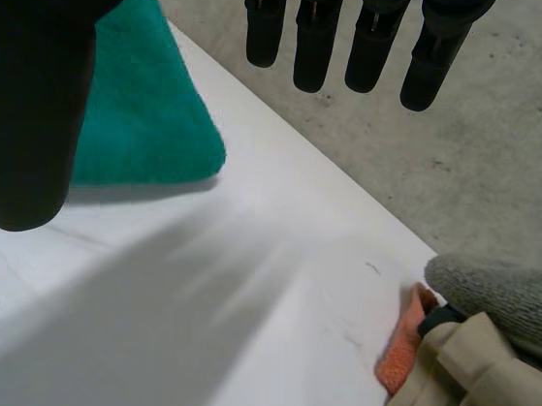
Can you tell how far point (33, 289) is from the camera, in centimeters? roughly 18.0 cm
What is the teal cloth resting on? the white surface
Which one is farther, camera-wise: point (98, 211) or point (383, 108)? point (383, 108)
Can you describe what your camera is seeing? Black robotic fingers hang over a white surface with a teal cloth on one side and a bunch of grey, beige and orange fabrics on the other, with a grey, concrete-like floor beyond.
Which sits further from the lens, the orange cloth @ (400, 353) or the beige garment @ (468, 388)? the orange cloth
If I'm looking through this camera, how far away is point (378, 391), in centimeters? roughly 27.1 cm
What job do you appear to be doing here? probably sorting or folding cloths
